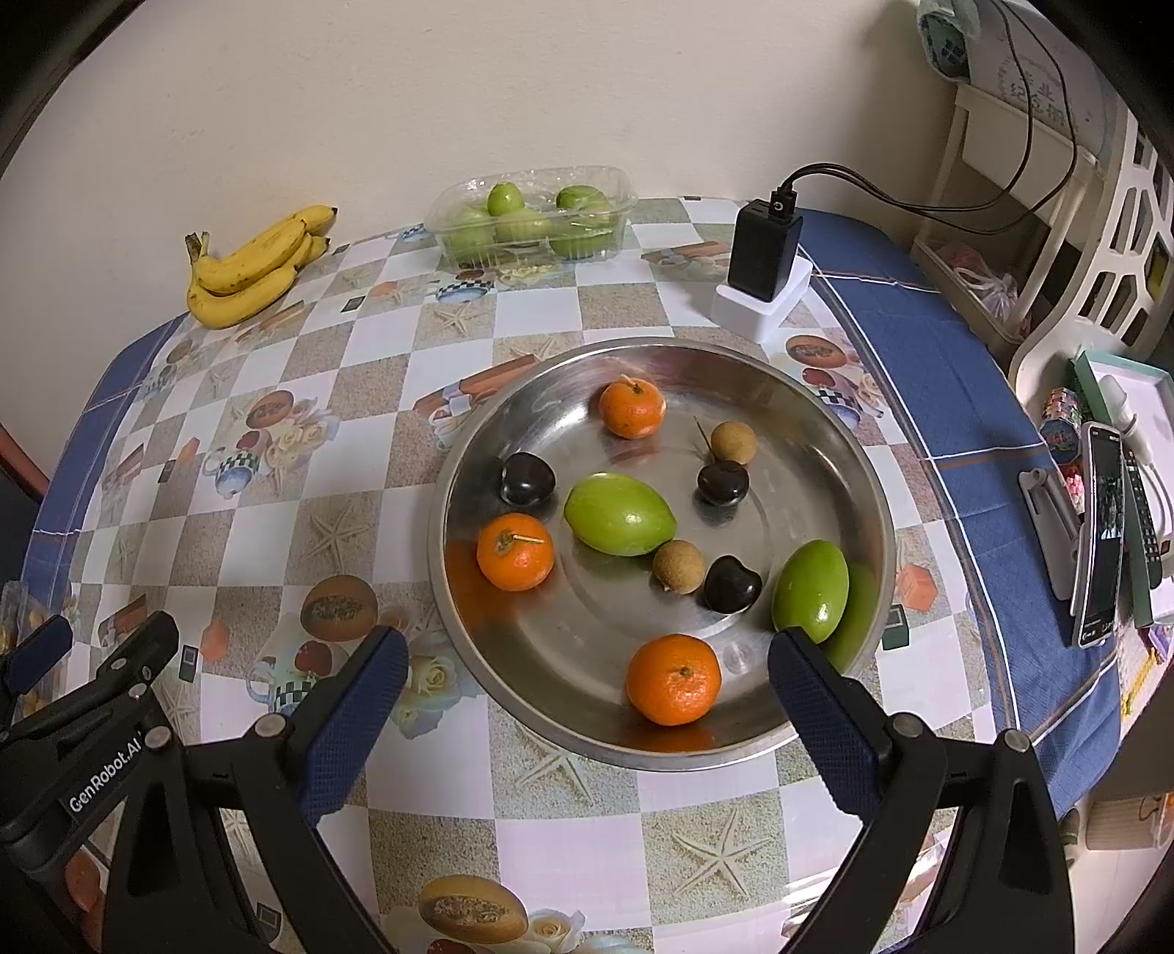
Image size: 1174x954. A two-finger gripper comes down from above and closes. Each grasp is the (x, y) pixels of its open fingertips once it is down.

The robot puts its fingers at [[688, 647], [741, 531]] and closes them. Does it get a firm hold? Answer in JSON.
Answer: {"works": false, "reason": "blocked"}

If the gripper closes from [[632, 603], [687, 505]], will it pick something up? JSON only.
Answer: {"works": true}

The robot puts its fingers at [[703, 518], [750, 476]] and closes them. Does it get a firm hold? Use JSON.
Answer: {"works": true}

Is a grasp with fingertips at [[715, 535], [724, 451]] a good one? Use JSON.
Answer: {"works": false, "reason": "blocked"}

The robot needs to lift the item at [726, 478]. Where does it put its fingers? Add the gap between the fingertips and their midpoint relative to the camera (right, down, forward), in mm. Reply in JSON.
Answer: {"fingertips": [[678, 473], [759, 508]], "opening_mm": 50, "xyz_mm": [75, -8, 243]}

